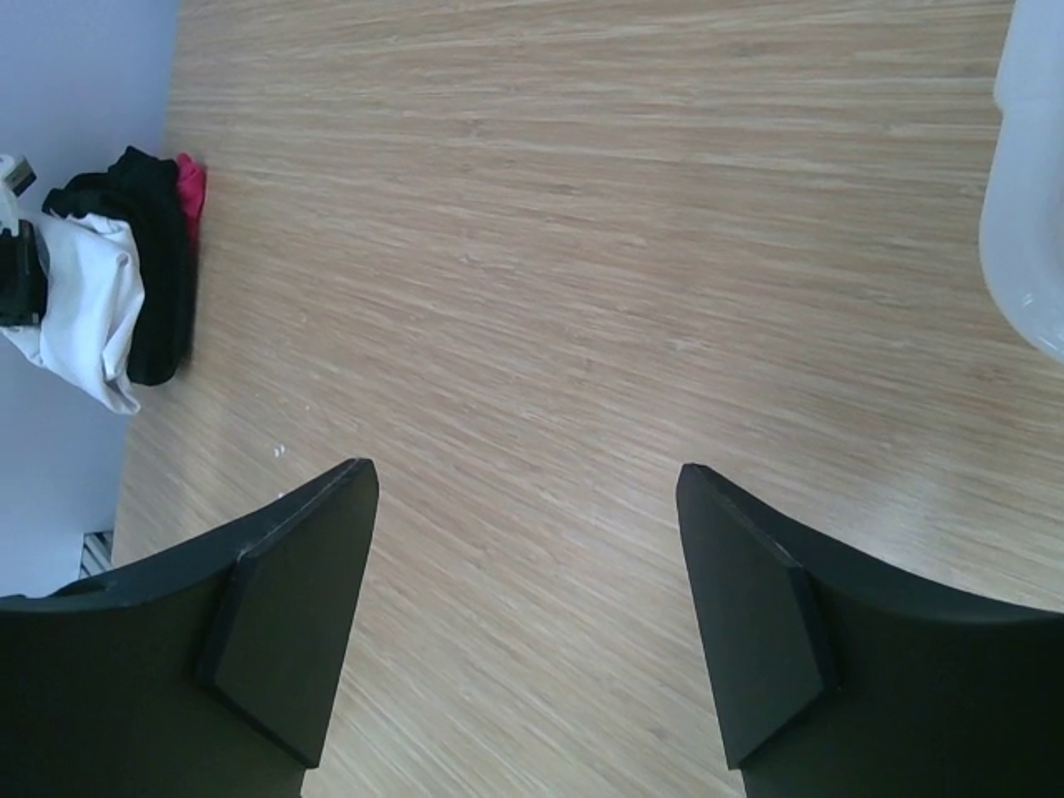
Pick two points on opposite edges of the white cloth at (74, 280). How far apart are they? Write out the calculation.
Actual span ≈ 15.7 cm
Edges: (70, 382), (77, 219)
Span in pixels = sqrt((77 - 70)^2 + (382 - 219)^2) = 163 px
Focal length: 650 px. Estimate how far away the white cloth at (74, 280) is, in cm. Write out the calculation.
Distance = focal length * actual span / span in pixels = 650 * 15.7 / 163 = 62.6 cm
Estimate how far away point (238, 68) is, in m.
0.601
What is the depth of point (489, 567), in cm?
40.1
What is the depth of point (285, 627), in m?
0.098
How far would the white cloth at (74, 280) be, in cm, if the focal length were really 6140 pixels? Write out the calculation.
Distance = focal length * actual span / span in pixels = 6140 * 15.7 / 163 = 591.4 cm
